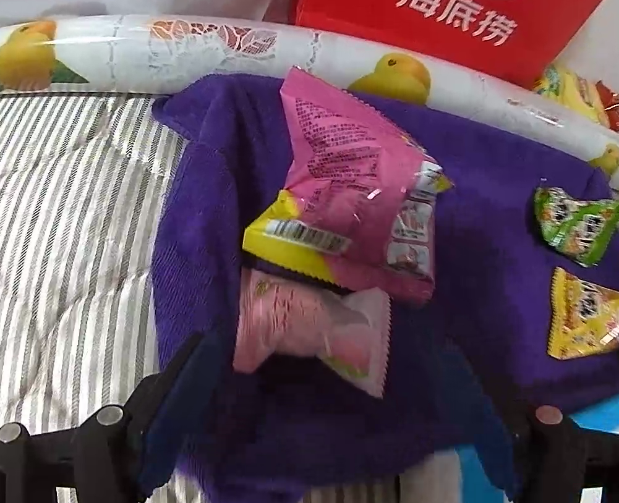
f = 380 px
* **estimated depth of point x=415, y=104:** 0.234 m
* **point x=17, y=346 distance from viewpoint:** 0.144 m
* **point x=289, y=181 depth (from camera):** 0.193 m
